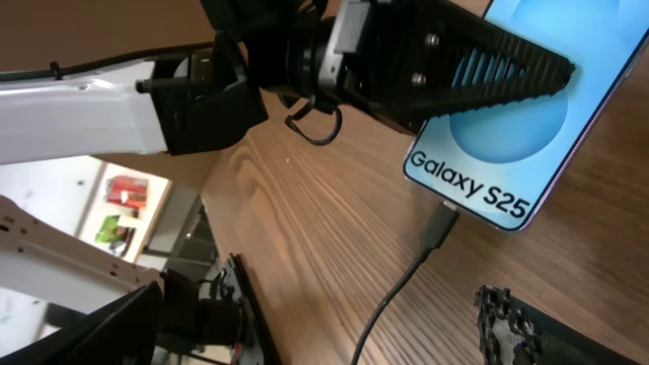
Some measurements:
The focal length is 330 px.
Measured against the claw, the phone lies right.
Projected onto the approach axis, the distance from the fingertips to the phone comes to 3.2 in.
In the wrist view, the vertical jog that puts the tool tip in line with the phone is 0.7 in up.
